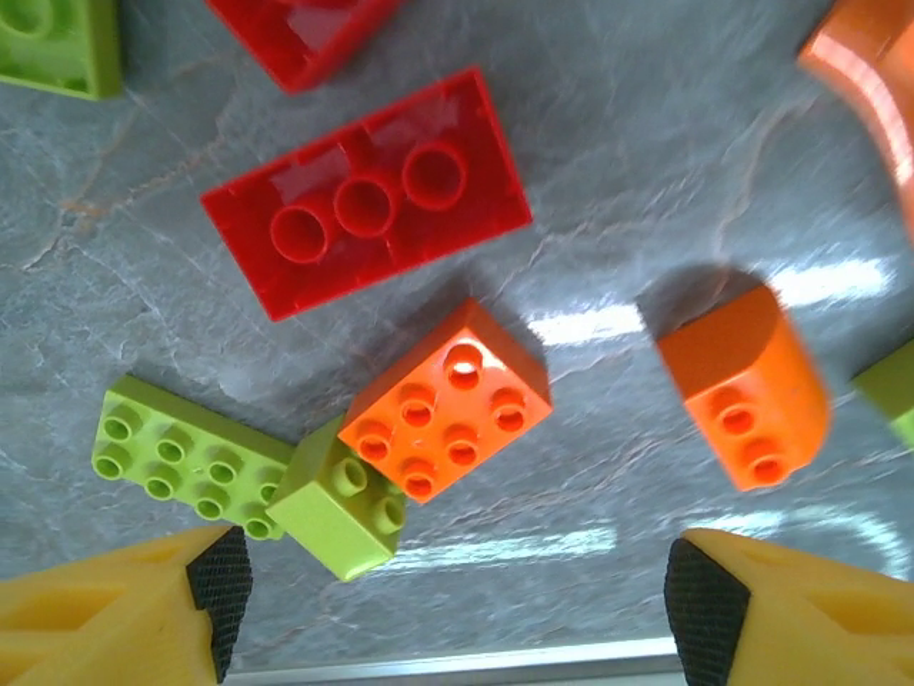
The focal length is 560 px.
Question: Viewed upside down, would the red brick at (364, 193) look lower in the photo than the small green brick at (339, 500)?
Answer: yes

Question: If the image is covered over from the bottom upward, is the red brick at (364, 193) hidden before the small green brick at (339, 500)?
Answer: no

